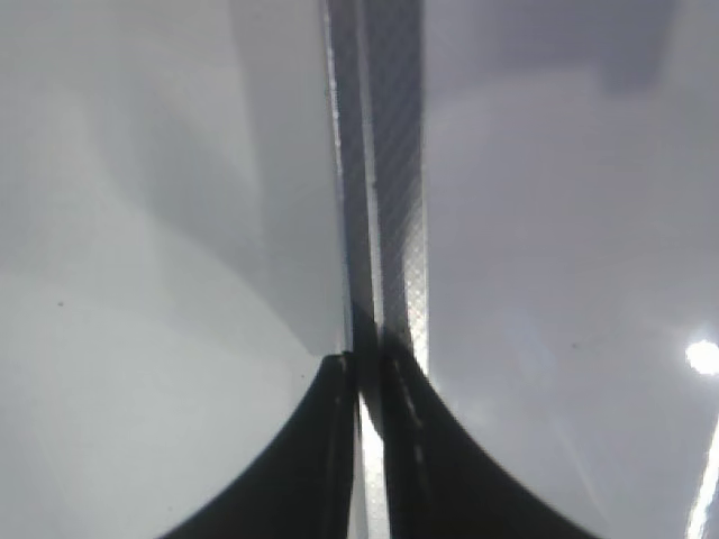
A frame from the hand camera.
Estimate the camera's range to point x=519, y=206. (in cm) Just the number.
11.5
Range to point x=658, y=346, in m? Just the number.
0.136
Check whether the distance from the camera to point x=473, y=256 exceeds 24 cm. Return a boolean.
False
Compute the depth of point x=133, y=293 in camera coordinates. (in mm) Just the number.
114
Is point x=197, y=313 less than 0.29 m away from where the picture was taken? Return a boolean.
True
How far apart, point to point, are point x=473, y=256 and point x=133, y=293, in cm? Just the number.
7.2
